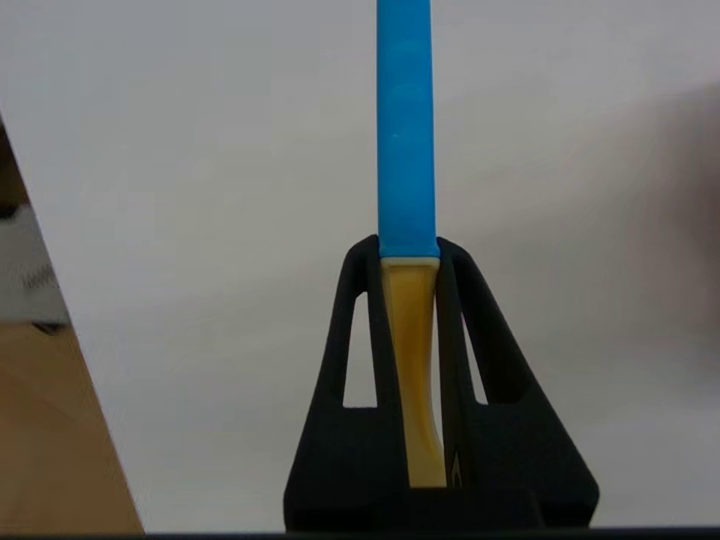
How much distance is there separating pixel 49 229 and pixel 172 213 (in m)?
0.090

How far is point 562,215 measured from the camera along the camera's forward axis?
0.767ft

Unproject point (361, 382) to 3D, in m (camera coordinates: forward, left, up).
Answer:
(0.273, -0.001, -0.064)

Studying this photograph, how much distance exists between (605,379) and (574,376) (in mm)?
15

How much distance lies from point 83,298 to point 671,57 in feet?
1.154

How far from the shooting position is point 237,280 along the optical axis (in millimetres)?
284

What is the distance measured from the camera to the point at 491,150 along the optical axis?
23.7cm

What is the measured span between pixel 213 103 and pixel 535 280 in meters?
0.198

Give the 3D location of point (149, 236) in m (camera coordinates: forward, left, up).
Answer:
(0.294, 0.126, 0.020)

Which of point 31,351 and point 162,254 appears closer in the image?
point 162,254

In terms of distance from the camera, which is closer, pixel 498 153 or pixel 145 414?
pixel 498 153

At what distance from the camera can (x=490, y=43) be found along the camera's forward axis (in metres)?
0.230

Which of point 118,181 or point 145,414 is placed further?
point 145,414

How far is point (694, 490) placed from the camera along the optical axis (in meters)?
0.237

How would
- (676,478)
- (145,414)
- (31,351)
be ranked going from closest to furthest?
1. (676,478)
2. (145,414)
3. (31,351)

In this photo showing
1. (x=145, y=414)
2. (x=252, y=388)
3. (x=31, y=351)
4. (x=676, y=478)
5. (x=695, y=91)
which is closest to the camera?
(x=695, y=91)

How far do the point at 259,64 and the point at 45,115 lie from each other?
14.4 centimetres

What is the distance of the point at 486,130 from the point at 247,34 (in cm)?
13.7

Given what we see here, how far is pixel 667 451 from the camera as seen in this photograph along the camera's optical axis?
9.36 inches

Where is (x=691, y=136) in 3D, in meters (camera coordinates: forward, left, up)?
(0.215, -0.151, 0.061)

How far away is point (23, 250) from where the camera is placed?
3.818 ft

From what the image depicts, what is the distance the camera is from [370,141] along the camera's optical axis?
0.252 m

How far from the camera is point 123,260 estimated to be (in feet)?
0.988
